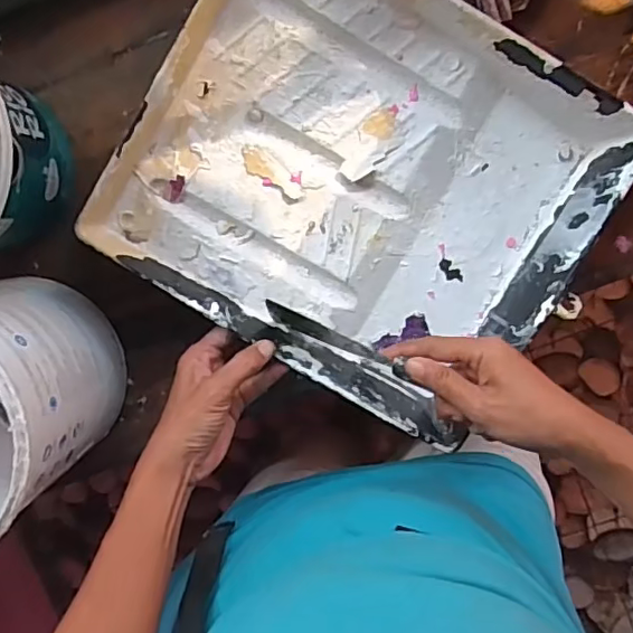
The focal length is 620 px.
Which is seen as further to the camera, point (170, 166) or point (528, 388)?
point (170, 166)

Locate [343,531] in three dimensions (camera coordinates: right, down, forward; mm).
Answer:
(17, 134, 392)

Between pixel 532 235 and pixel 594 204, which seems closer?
pixel 594 204

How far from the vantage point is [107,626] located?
37.2 centimetres

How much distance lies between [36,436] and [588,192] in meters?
0.438

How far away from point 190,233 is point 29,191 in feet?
0.405

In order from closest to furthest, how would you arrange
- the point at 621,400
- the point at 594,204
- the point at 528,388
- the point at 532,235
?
1. the point at 528,388
2. the point at 594,204
3. the point at 532,235
4. the point at 621,400

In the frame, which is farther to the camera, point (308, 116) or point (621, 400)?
point (621, 400)

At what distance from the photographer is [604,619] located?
4.445 feet

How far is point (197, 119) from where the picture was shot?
479mm

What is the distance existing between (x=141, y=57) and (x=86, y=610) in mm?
420

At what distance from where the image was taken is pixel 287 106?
481 millimetres

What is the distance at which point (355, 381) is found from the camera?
500mm

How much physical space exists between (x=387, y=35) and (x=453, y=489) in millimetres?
371

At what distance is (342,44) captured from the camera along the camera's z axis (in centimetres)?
47.9

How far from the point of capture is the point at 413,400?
51.7cm

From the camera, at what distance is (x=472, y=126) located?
499 millimetres

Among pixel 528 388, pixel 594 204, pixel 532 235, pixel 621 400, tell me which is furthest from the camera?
pixel 621 400

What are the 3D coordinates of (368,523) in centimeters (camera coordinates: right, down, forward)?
(3.4, 13.5, 40.9)

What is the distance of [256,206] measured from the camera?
49.5cm

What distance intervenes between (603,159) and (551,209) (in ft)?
0.178

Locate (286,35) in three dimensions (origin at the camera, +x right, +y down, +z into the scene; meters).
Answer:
(-0.023, -0.217, 0.471)

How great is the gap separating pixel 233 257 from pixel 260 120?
4.37 inches
